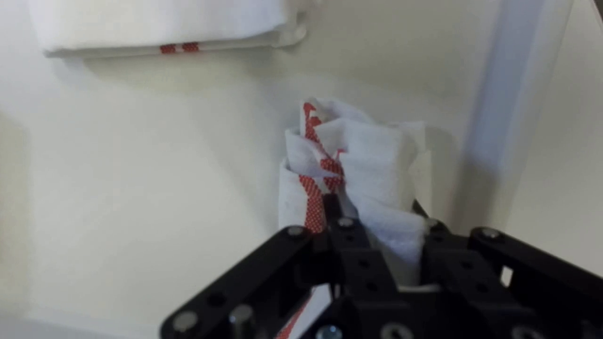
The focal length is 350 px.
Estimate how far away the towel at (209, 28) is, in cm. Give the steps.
True size ≈ 15.5 cm
Opposite edges: (35, 28), (305, 28)
Size in pixels = 305 − 35 = 270 px
Distance from the camera = focal length × true size ÷ size in pixels = 350 × 15.5 ÷ 270 = 20.1 cm
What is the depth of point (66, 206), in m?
0.25
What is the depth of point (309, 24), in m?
0.20
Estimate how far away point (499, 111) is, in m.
0.20
